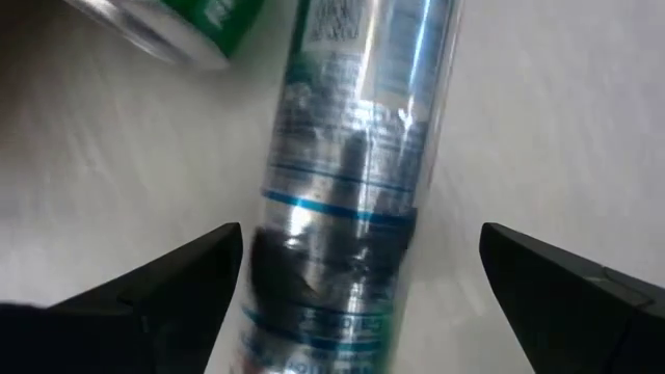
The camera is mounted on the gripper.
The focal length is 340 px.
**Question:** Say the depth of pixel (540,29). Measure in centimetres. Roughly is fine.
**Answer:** 14

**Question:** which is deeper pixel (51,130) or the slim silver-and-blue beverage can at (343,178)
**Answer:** pixel (51,130)

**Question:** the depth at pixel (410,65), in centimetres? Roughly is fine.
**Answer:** 9

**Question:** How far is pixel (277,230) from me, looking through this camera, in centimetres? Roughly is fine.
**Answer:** 9

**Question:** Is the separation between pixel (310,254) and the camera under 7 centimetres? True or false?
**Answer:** false

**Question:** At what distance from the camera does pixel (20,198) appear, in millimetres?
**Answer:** 136

